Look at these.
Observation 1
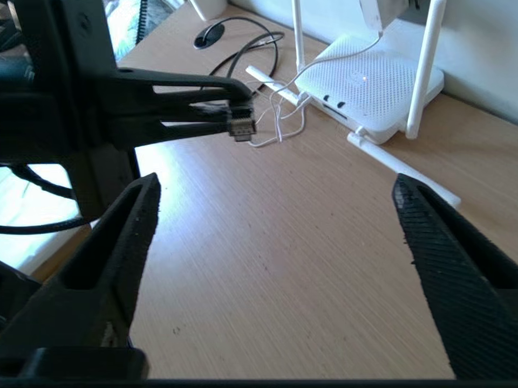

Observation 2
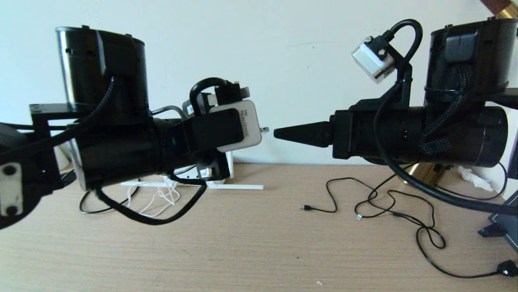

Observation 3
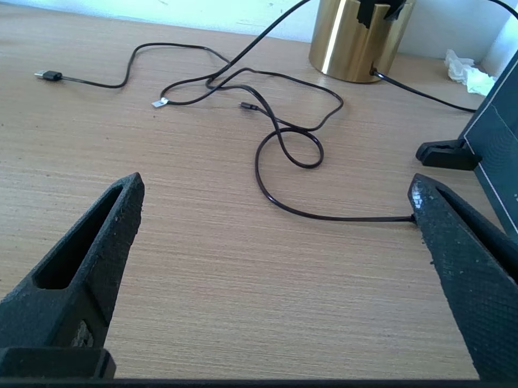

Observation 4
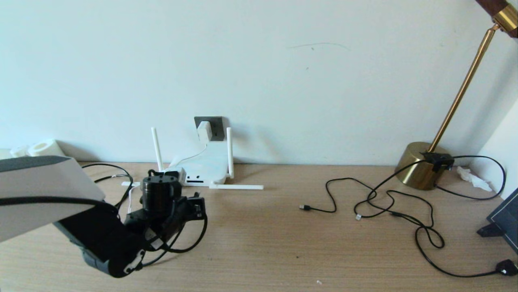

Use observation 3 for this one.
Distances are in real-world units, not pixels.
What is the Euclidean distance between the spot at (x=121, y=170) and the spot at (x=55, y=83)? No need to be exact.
19 centimetres.

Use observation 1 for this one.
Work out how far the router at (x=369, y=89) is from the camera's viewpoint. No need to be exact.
47 centimetres.

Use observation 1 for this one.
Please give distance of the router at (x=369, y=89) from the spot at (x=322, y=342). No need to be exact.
32 centimetres.

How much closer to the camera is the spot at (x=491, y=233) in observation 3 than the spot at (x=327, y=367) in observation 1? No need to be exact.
28 centimetres.

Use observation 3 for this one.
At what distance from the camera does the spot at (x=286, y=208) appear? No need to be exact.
34 centimetres.

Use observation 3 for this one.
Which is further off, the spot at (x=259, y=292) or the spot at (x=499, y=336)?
The spot at (x=259, y=292).

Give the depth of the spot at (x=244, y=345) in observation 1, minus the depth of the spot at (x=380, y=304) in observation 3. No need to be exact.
12 centimetres.

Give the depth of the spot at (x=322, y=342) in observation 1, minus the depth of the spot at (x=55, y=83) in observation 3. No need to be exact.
-6 centimetres.

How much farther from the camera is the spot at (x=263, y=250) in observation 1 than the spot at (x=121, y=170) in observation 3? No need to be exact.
11 centimetres.

